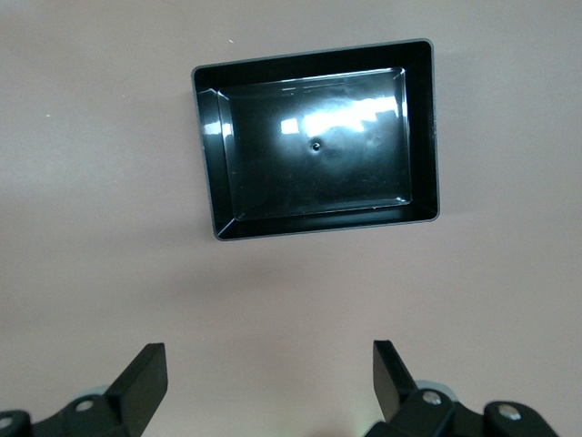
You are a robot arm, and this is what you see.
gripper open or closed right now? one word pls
Open
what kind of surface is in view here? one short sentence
It's a plain, smooth, light beige surface.
How far back from the lens is the surface at x=106, y=114?
0.586 m.
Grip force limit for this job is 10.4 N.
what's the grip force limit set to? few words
10.4 N
what is distance of the box at x=317, y=155 to the camera
0.582 m.
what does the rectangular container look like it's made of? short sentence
It looks like shiny black plastic.
